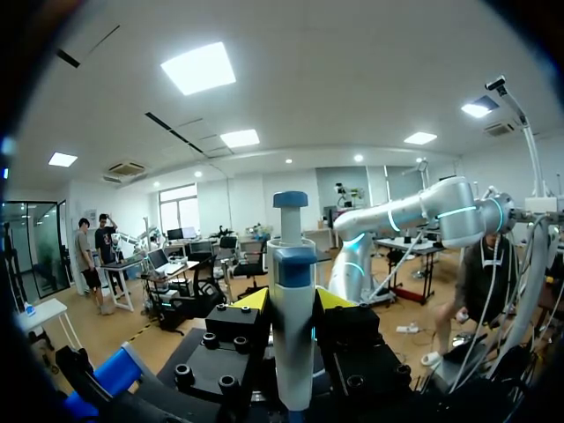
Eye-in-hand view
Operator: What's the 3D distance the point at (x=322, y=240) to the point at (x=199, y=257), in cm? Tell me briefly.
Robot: Measured point to point, the point at (x=322, y=240) and the point at (x=199, y=257) are 319.5 centimeters apart.
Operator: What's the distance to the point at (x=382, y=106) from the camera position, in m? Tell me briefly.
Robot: The estimated depth of the point at (x=382, y=106) from the camera is 2.101 meters.
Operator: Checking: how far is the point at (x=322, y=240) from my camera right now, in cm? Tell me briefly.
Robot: The distance from the camera to the point at (x=322, y=240) is 499.4 centimeters.
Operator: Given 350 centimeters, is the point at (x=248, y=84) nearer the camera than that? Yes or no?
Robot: Yes.
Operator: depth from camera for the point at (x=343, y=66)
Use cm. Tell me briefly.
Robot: The estimated depth of the point at (x=343, y=66) from the camera is 136.0 centimeters.
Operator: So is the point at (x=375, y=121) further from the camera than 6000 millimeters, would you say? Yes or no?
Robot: No.
